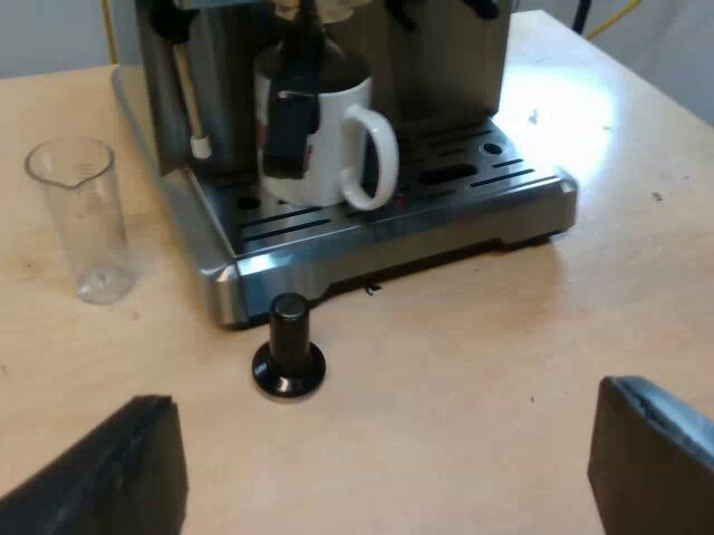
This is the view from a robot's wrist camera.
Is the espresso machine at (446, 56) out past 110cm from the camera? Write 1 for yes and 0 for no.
0
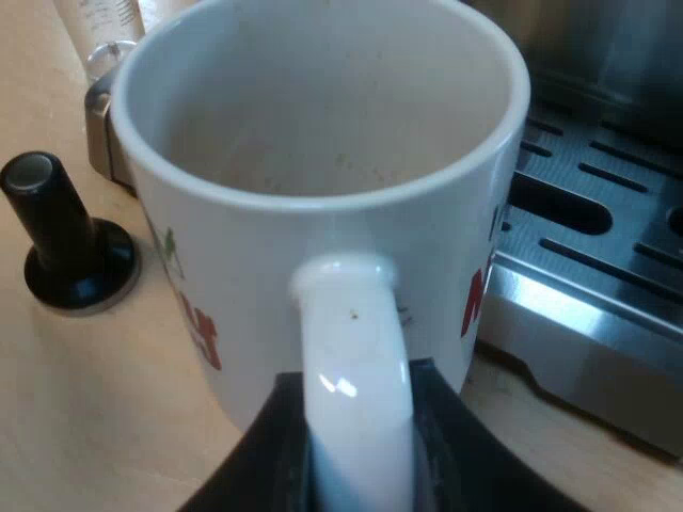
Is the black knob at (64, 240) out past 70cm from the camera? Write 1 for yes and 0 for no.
0
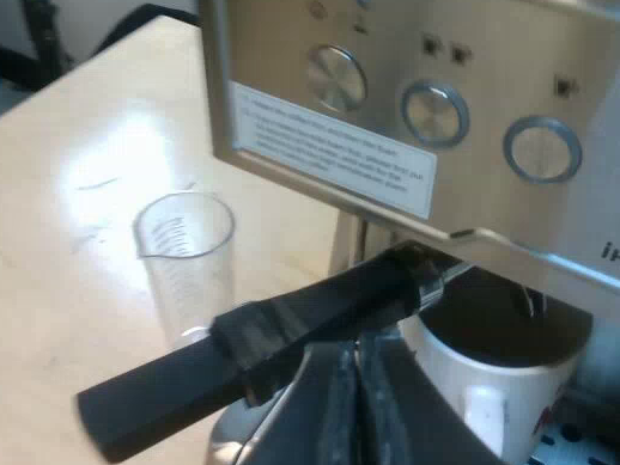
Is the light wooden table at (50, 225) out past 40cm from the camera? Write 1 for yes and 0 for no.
1
